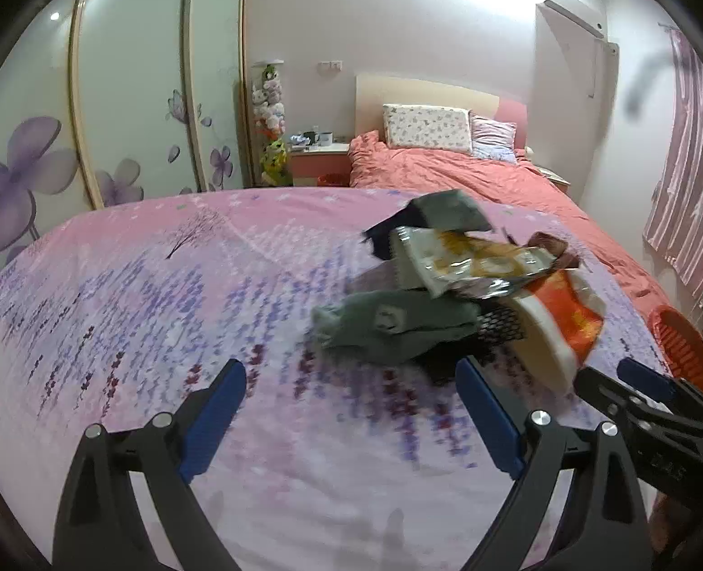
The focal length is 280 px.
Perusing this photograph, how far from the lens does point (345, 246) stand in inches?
12.14

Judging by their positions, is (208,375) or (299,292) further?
(299,292)

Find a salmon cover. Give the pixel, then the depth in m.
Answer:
(467, 170), 1.459 m

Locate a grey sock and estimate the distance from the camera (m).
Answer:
(390, 329), 0.181 m

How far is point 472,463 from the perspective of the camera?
132mm

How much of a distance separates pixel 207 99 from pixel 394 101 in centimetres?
126.0

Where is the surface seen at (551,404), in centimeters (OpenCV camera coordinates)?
(15.1, 8.9, 15.5)

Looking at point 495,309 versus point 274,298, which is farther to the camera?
point 274,298

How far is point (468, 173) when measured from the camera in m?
1.42

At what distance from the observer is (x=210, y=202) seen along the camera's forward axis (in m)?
0.42

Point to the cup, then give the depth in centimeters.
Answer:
(562, 320), 15.3 centimeters

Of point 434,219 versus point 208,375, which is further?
point 434,219

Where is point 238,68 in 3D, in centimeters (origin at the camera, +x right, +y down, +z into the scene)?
(-80.9, -156.0, 141.3)

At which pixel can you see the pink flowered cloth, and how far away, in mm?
[173, 311], 224 mm

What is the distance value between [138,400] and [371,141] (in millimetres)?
1821

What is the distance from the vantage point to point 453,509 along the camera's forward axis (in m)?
0.11

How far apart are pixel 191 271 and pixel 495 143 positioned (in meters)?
2.18

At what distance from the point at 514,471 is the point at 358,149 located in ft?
5.82

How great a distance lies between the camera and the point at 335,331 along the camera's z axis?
188 millimetres

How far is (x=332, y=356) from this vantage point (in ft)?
0.65

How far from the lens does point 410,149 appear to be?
164.2 cm
